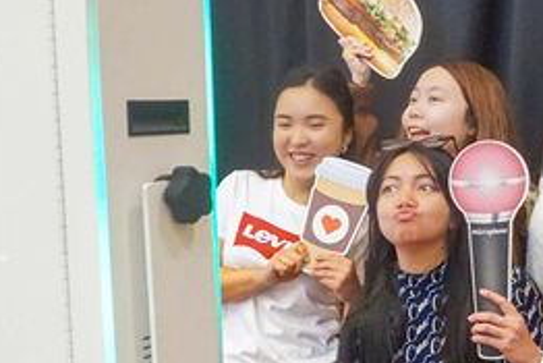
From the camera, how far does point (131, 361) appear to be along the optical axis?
93 cm

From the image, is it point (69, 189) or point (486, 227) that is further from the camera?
point (486, 227)

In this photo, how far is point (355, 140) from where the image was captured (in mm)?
2482

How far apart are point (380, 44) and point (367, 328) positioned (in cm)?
69

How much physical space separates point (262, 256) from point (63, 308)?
1428 mm

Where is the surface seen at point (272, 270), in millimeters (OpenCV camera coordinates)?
(2, 176, 2286)

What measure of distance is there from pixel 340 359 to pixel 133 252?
1205 mm

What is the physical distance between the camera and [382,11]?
7.97ft

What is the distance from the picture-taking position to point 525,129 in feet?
8.49

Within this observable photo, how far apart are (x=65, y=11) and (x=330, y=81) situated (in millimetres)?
1558

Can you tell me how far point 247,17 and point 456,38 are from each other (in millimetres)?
642

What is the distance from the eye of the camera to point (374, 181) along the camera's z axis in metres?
2.04

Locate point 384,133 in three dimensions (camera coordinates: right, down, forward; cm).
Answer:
(27, -11, 277)

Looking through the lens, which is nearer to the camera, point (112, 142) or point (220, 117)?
point (112, 142)

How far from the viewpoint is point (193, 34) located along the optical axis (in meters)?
0.99

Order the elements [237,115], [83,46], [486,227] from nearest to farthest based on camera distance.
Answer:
[83,46]
[486,227]
[237,115]

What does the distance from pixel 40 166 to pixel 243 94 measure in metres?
2.18

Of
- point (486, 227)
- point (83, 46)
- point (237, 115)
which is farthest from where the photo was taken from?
point (237, 115)

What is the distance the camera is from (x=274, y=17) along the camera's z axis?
3007mm

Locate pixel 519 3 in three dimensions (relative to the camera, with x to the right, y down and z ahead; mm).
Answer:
(553, -398, 2579)

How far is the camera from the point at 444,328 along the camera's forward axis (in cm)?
193

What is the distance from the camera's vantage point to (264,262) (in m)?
2.33

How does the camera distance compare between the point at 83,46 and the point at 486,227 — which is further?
the point at 486,227
